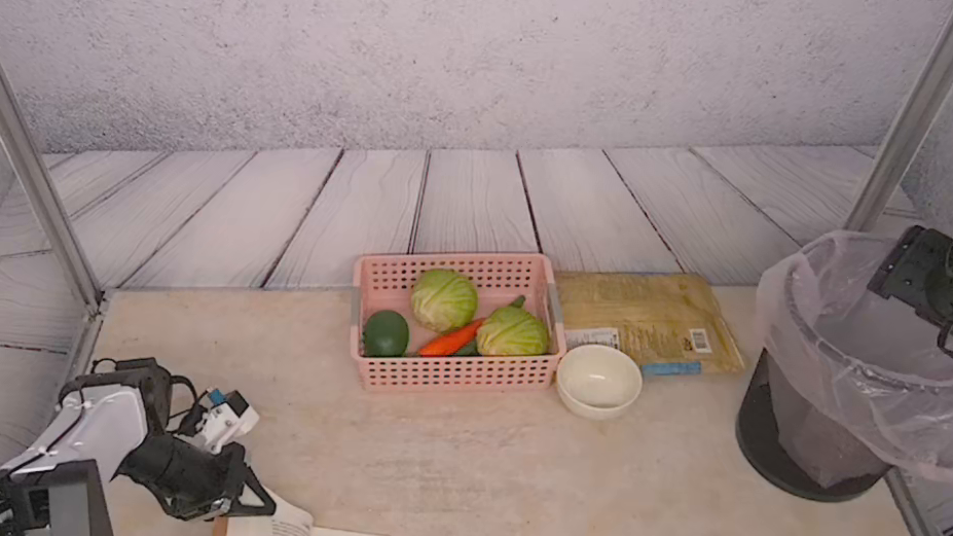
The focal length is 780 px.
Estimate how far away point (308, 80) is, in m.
1.003
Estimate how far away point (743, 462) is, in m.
1.032
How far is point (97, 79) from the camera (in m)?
1.002
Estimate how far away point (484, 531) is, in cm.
97.0
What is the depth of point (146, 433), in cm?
71.3
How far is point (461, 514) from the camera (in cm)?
98.4
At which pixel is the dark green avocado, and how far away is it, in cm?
(385, 333), 112.6 cm
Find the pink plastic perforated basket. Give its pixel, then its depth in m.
(379, 283), 1.210 m
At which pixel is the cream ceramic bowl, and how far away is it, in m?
(595, 382), 1.082 m
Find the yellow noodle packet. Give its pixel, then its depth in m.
(674, 323), 1.163 m
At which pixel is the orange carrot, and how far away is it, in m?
(446, 344), 1.141 m
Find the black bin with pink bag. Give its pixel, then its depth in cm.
(849, 381), 79.7 cm
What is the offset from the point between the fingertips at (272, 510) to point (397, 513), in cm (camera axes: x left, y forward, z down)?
-14.2, 8.5, 2.2
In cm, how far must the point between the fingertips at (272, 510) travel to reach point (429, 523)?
20.0
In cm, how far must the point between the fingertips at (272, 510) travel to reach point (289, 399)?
23.1
